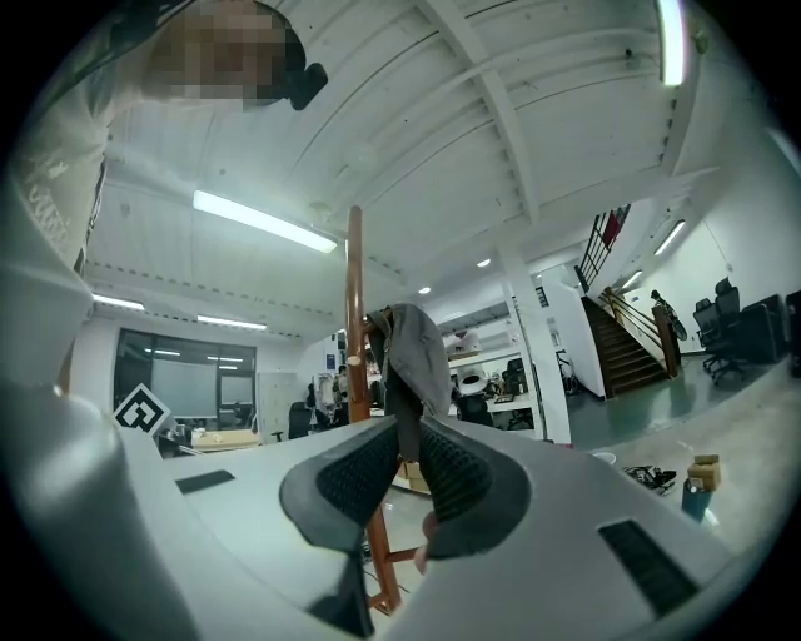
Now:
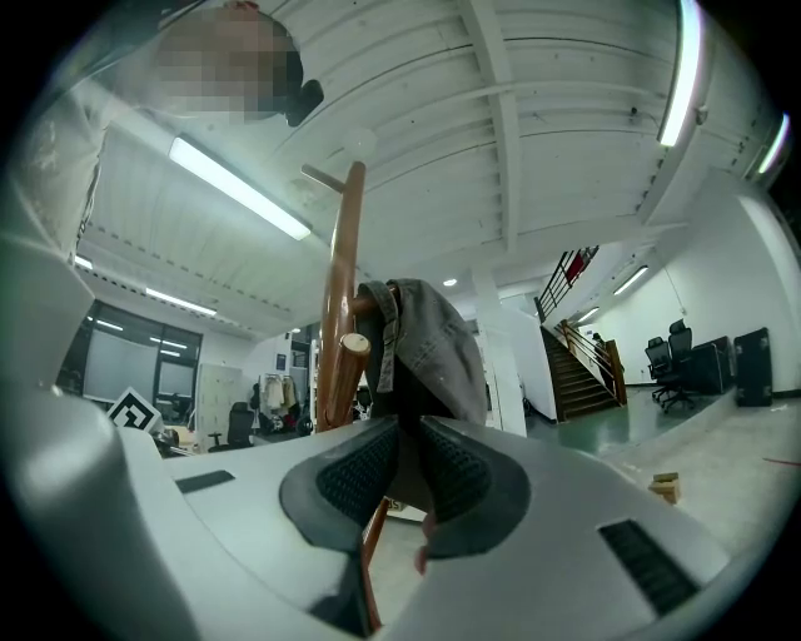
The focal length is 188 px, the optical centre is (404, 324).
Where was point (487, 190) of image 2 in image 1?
[497, 169]
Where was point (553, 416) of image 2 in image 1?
[602, 392]
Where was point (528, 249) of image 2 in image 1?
[554, 220]
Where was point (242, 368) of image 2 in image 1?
[296, 372]
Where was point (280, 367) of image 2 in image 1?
[331, 366]
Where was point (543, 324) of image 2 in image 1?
[587, 294]
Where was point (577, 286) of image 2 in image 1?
[616, 249]
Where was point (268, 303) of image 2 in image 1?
[311, 311]
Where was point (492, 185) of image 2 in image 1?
[501, 163]
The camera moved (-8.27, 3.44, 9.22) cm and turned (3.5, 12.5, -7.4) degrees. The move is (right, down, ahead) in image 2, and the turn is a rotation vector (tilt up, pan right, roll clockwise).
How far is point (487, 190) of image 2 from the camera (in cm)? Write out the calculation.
Same point in image 1: (497, 169)
Lens distortion: too large to triangulate
Depth: about 146.7 cm
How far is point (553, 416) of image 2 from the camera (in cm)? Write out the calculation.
Same point in image 1: (602, 392)
Lens distortion: too large to triangulate
Depth: about 274.3 cm
